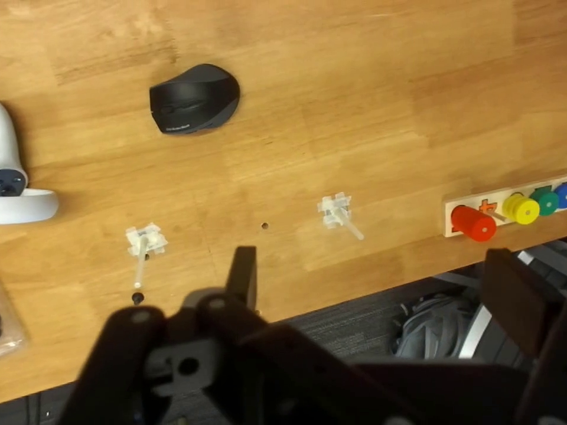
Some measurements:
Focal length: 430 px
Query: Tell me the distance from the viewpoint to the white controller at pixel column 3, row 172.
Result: 45.9cm
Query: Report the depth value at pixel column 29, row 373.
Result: 58.0cm
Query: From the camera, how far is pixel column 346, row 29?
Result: 51.9cm
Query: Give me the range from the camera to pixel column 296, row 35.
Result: 50.9cm
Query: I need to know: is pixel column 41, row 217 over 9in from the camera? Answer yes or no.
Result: yes
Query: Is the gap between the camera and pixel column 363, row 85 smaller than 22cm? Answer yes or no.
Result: no
